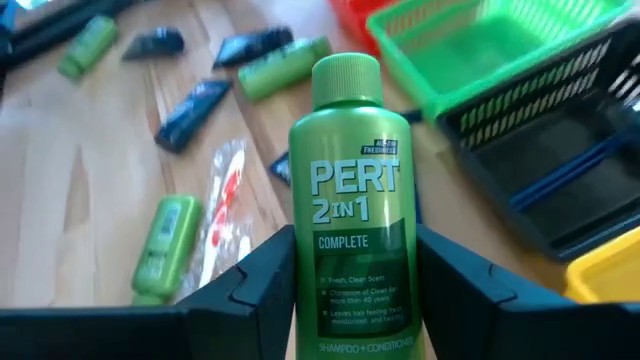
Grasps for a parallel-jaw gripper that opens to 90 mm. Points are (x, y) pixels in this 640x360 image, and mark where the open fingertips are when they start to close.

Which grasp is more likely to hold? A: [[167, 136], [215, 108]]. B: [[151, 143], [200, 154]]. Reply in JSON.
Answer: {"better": "B", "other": "slips"}

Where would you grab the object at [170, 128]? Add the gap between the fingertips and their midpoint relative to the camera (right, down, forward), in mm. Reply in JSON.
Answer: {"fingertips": [[179, 100], [209, 133]], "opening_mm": 71, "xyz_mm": [-139, -68, 339]}

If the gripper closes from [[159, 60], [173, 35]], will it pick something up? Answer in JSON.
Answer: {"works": true}

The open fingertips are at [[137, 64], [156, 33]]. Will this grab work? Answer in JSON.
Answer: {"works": true}

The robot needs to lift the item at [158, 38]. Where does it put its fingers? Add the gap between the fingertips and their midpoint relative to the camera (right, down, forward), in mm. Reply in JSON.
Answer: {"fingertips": [[166, 64], [188, 31]], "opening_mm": 57, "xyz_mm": [-187, -167, 406]}

